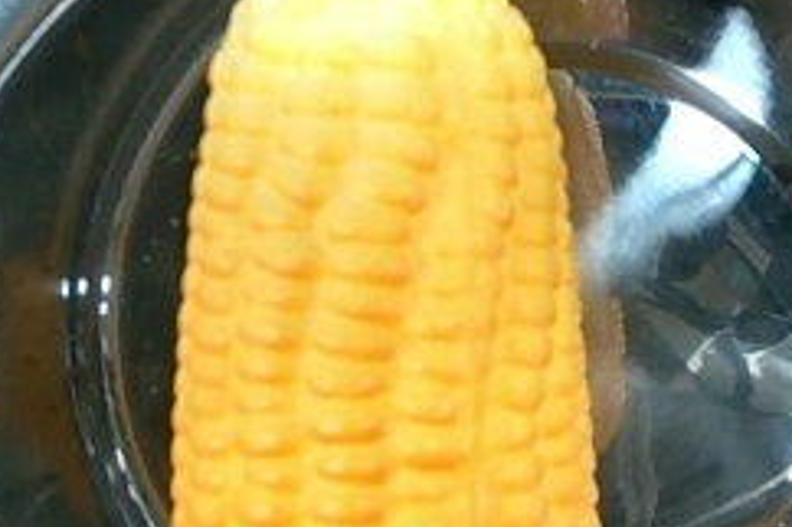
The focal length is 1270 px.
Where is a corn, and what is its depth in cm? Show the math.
Position in the image: (384, 423)
Endpoints: (178, 363), (587, 363)
Apparent size = 587 - 178 = 409 px
Actual size ≈ 4.4 cm
Depth = focal length * actual size / apparent size = 1270 * 4.4 / 409 = 13.7 cm
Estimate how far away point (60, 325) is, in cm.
21.7
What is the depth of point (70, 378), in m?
0.22
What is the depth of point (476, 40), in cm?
13.0
